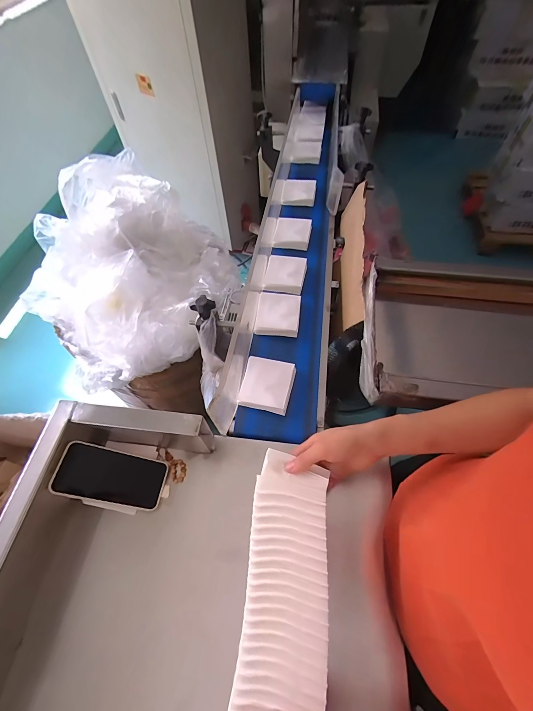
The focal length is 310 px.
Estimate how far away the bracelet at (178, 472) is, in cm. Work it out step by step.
Edge pixels: (178, 459), (178, 483)
Actual span ≈ 4.1 cm
Span in the image = 483 - 459 = 24 px
Distance from the camera = focal length · actual span / span in the image = 310 · 4.1 / 24 = 53.0 cm
